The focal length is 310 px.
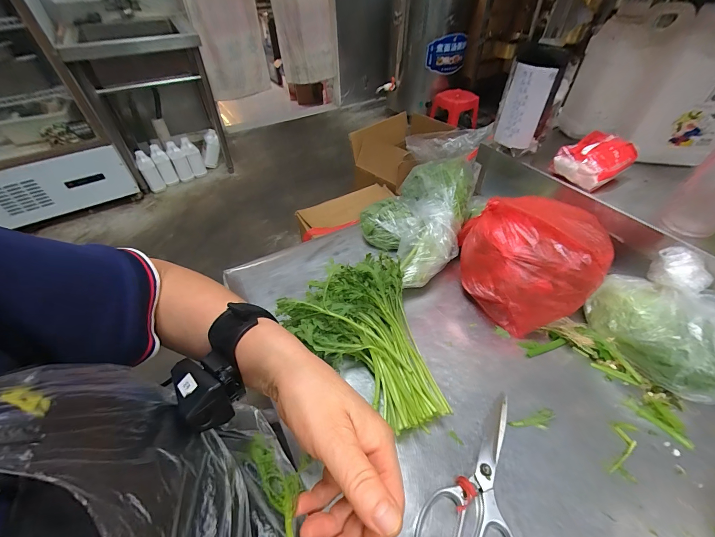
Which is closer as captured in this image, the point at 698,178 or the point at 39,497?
the point at 39,497

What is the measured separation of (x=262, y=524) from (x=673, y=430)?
0.481 m

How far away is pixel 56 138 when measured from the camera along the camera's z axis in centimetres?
130.5

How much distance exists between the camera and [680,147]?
1.758 feet

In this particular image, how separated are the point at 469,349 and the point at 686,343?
25.2 centimetres

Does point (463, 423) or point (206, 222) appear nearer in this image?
point (463, 423)

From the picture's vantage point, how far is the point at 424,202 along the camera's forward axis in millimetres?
565

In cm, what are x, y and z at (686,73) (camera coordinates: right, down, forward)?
(51.1, -30.2, 47.6)

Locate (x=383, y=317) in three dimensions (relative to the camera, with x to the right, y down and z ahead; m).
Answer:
(0.038, 0.072, 0.448)

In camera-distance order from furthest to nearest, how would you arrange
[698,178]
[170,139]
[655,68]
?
[170,139], [655,68], [698,178]

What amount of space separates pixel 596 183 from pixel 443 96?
206.7 cm

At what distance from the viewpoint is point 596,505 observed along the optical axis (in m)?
0.330

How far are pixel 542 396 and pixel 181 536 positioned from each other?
0.417 m

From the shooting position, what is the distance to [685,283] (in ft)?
1.317

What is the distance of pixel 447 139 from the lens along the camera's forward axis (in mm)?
1254

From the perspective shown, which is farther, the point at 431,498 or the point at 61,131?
the point at 61,131

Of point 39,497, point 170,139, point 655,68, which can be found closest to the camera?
point 39,497

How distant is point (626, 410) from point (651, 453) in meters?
0.047

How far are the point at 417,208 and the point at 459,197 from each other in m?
0.077

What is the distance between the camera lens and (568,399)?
1.324ft

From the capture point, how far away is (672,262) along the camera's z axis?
0.411m

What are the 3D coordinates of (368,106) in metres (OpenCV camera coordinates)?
(0.091, -1.378, 2.605)

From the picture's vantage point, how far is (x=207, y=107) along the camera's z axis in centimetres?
171.8
